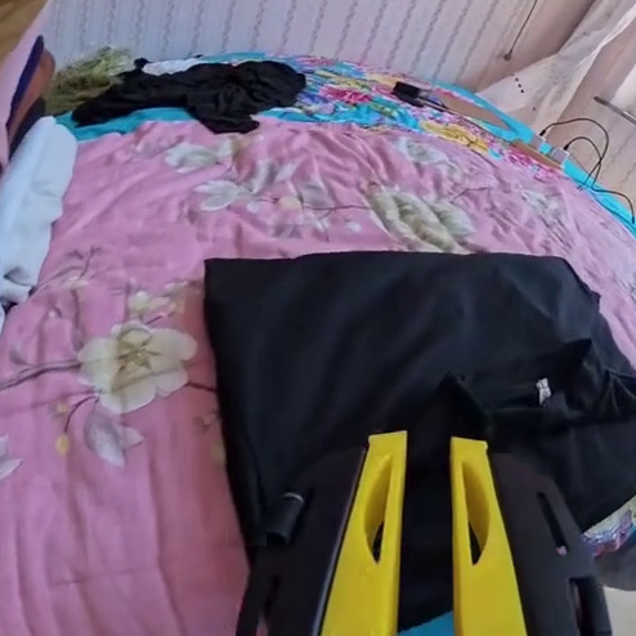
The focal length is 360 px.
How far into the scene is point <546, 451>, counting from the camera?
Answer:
28.5 centimetres.
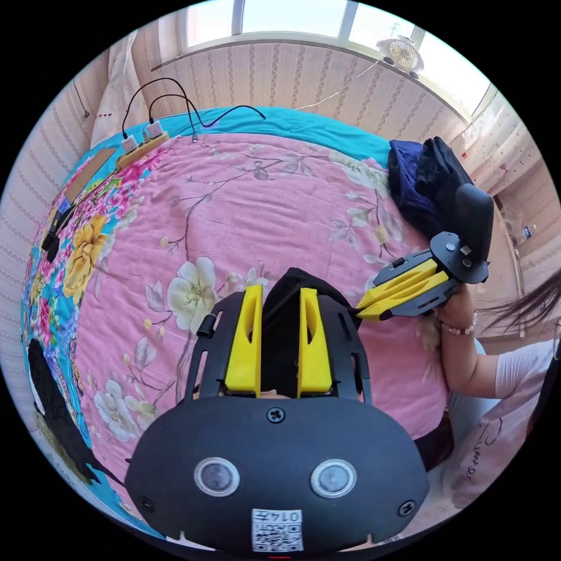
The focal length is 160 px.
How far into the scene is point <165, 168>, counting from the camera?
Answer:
30.5 centimetres.
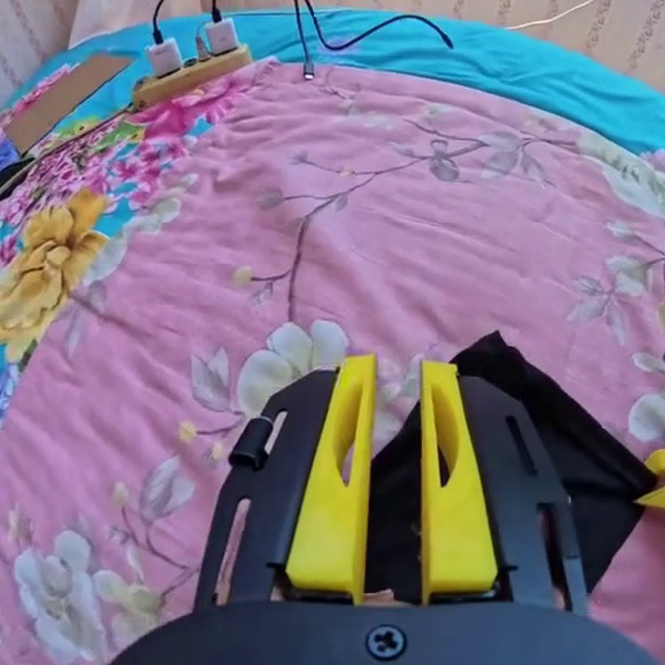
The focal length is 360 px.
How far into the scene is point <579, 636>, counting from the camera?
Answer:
3.5 centimetres.
